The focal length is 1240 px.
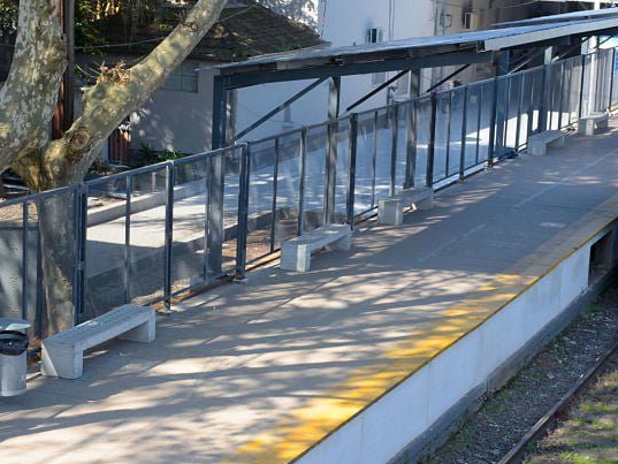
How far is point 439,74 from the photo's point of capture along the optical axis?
34.6m

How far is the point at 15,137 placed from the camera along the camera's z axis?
1118cm

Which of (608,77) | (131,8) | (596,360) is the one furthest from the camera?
(608,77)

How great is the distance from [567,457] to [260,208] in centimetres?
499

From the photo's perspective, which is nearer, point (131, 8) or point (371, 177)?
point (371, 177)

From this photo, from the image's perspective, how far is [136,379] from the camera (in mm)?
10806

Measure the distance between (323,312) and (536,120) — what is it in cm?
1420

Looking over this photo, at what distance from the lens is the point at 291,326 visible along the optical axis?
40.9 ft

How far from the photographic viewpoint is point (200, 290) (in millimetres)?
13785

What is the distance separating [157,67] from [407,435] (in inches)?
173

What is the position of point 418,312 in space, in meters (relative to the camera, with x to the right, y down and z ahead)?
(1.15, 0.85, 13.01)

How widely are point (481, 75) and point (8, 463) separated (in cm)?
3243

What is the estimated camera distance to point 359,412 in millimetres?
9935

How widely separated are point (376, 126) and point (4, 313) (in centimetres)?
758

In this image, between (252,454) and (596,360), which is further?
(596,360)

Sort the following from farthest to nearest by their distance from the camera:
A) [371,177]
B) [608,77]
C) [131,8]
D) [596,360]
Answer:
[608,77]
[131,8]
[371,177]
[596,360]

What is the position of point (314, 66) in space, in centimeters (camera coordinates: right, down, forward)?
(8, -220, 1641)

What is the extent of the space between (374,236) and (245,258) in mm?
2873

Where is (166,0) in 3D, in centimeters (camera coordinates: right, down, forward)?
(-316, -512, 2741)

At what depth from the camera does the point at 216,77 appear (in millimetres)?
15951

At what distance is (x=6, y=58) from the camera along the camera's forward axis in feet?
78.7

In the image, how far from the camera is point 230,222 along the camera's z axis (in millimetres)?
14087
